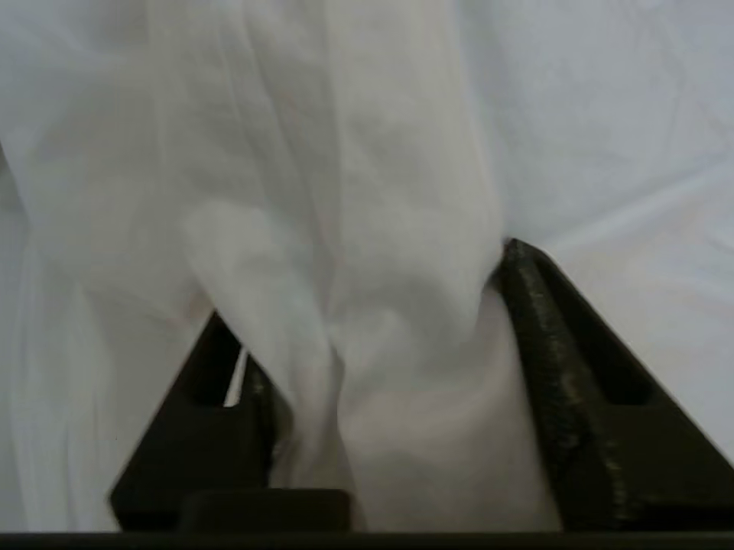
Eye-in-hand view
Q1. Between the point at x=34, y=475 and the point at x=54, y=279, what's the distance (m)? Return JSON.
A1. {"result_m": 0.069}

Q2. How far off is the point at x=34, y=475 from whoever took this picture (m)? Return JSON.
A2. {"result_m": 0.166}

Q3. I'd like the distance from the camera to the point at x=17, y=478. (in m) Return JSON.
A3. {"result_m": 0.165}

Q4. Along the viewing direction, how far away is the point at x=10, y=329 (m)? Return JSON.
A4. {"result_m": 0.176}

